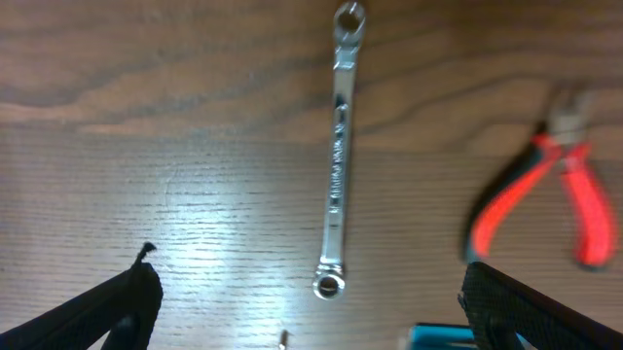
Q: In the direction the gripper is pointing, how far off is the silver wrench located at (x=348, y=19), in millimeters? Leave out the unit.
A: 102
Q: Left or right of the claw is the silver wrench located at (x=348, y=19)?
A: right
